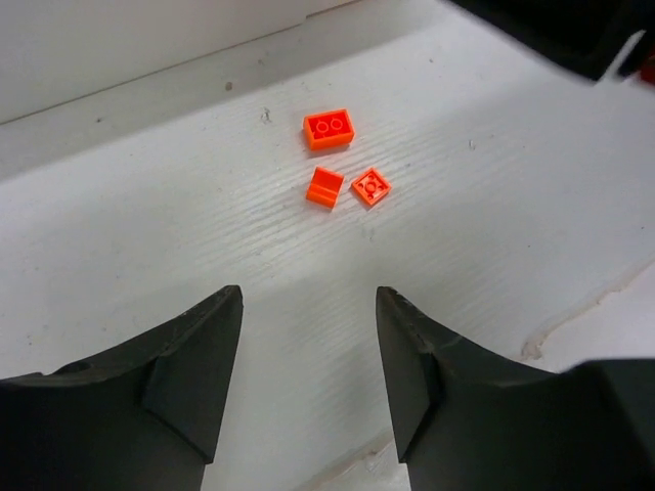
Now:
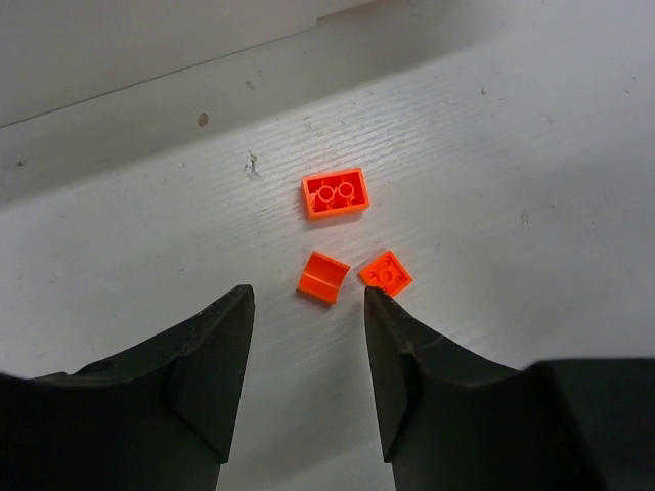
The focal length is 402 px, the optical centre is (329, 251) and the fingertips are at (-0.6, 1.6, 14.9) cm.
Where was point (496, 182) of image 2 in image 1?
[447, 119]
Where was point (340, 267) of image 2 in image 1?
[337, 177]
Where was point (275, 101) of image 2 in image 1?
[280, 72]
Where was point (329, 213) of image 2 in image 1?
[325, 140]
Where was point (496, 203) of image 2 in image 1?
[448, 133]
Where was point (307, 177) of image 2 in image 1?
[308, 116]
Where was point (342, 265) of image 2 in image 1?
[339, 175]
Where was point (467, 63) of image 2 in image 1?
[416, 42]
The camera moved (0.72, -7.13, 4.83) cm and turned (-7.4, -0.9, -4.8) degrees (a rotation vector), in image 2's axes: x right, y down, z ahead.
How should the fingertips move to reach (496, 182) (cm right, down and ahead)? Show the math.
Same point in image 1: (447, 119)
Lens distortion: small
With the camera's turn undone = (447, 119) rotated by (7.4, 0.9, 4.8) degrees = (474, 69)
Disparity in y = 69 - 182 = -113 px
Pixels from centre = 69 - 251 = -182 px
Depth = (focal length * move down - pixels from centre * move ahead) / disparity = (402 * (-7.13) - (-182) * 4.83) / (-113) = (-2866.26 - (-879.06)) / (-113) = -1987.2 / (-113) = 17.6 cm
Right of the camera = (x - centre x) * depth / focal length = (496 - 329) * 17.6 / 402 = 7.3 cm
Down from the camera = (y - centre y) * depth / focal length = (182 - 251) * 17.6 / 402 = -3.0 cm
Offset = (right, down, depth) - fingertips = (7.3, -3.0, 17.6) - (-0.6, 1.6, 14.9) = (7.9, -4.6, 2.7) cm
Would closing now pinch that exact spot? no
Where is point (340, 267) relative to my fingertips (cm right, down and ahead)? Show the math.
Same point in image 1: (337, 177)
Lens distortion: small
With the camera's turn undone = (337, 177) rotated by (7.4, 0.9, 4.8) degrees = (352, 123)
Disparity in y = 123 - 267 = -144 px
Pixels from centre = 123 - 251 = -128 px
Depth = (focal length * move down - pixels from centre * move ahead) / disparity = (402 * (-7.13) - (-128) * 4.83) / (-144) = (-2866.26 - (-618.24)) / (-144) = -2248.02 / (-144) = 15.6 cm
Right of the camera = (x - centre x) * depth / focal length = (340 - 329) * 15.6 / 402 = 0.4 cm
Down from the camera = (y - centre y) * depth / focal length = (267 - 251) * 15.6 / 402 = 0.6 cm
Offset = (right, down, depth) - fingertips = (0.4, 0.6, 15.6) - (-0.6, 1.6, 14.9) = (1.0, -1.0, 0.7) cm
Would closing now pinch that exact spot? maybe
